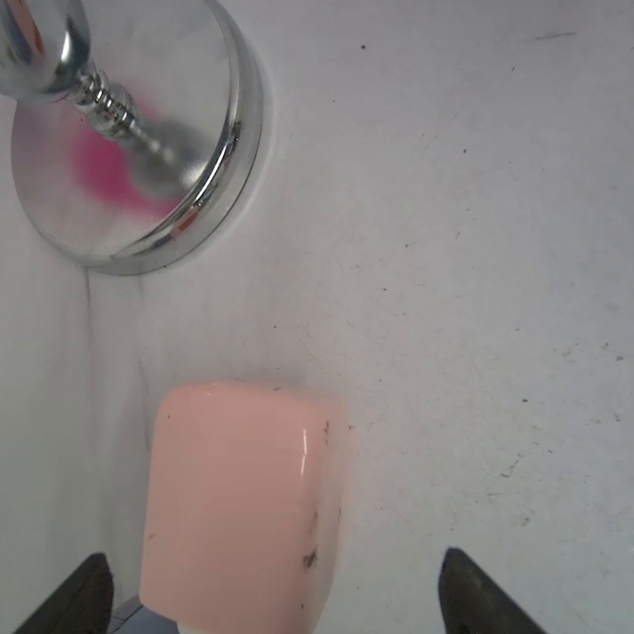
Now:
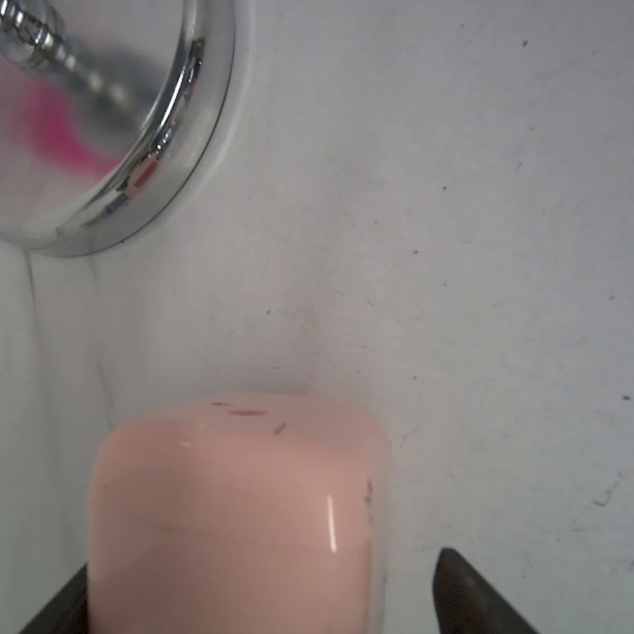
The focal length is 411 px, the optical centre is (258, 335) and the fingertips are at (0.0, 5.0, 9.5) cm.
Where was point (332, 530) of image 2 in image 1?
[305, 445]
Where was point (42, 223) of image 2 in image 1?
[107, 249]
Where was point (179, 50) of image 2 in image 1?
[223, 130]
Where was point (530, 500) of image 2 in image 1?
[458, 472]
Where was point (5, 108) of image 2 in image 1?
[82, 161]
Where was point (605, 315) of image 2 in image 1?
[512, 341]
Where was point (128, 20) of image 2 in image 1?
[184, 106]
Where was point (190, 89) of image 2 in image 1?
[228, 159]
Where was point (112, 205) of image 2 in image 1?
[160, 240]
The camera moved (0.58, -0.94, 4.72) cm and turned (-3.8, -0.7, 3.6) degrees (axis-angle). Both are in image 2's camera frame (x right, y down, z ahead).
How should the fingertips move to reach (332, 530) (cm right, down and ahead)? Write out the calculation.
In image 1: (305, 445)
Lens distortion: small
Corrected for the turn = (305, 445) rotated by (3.8, 0.7, -3.6) degrees = (315, 413)
Shift in y = 413 − 530 = -117 px
Pixels from centre = 413 − 335 = 78 px
Depth = (focal length × move down − pixels from centre × move ahead) / shift = (411 × (-0.94) − 78 × 4.72) / (-117) = (-386.34 − 368.16) / (-117) = -754.5 / (-117) = 6.4 cm
Right of the camera ≈ 1.2 cm
Down from the camera ≈ 2.9 cm
From the fingertips = (right, down, depth) − fingertips = (1.2, 2.9, 6.4) − (0.0, 5.0, 9.5) = (1.2, -2.1, -3.1) cm
Between the fingers? no
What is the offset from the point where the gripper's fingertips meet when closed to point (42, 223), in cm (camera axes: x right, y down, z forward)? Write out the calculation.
In image 1: (107, 249)
Lens distortion: small
Corrected for the turn = (107, 249) rotated by (3.8, 0.7, -3.6) degrees = (104, 230)
Shift in x = 104 − 42 = 62 px
Pixels from centre = 104 − 258 = -154 px
Depth = (focal length × move right − pixels from centre × move ahead) / shift = (411 × 0.58 − (-154) × 4.72) / 62 = (238.38 − (-726.88)) / 62 = 965.26 / 62 = 15.6 cm
Right of the camera ≈ -8.2 cm
Down from the camera ≈ -4.0 cm
From the fingertips = (right, down, depth) − fingertips = (-8.2, -4.0, 15.6) − (0.0, 5.0, 9.5) = (-8.2, -9.0, 6.1) cm
Between the fingers? no
